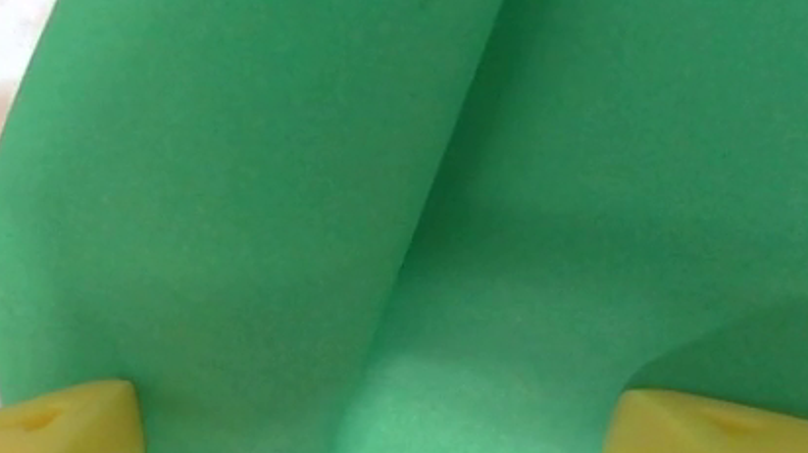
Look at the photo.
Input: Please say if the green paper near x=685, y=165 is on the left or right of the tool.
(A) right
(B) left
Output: A
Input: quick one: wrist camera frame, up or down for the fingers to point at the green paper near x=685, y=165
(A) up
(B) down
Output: A
